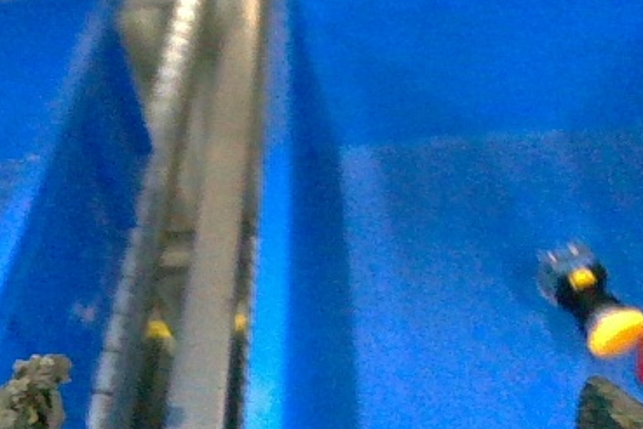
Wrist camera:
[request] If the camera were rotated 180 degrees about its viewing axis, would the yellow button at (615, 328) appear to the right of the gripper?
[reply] no
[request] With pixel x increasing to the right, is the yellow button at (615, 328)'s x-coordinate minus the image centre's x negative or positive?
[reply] positive
